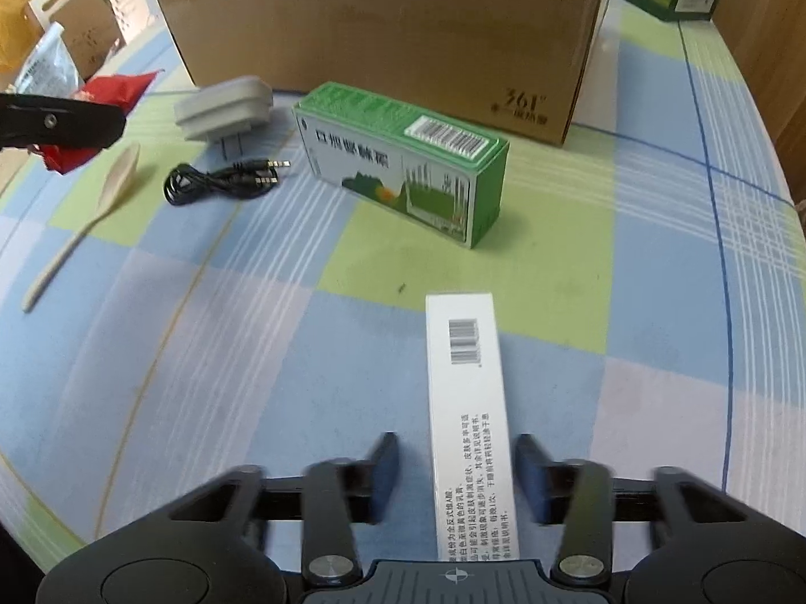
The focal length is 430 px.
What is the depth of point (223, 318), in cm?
20.0
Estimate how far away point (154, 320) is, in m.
0.20
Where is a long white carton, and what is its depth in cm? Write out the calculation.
Location: (471, 444)
Endpoints: (431, 429), (507, 425)
Size in pixels = sqrt((507 - 431)^2 + (429 - 425)^2) = 76 px
Physical size: about 2.3 cm
Distance from the camera = focal length * physical size / size in pixels = 430 * 2.3 / 76 = 13.0 cm
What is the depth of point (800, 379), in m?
0.19
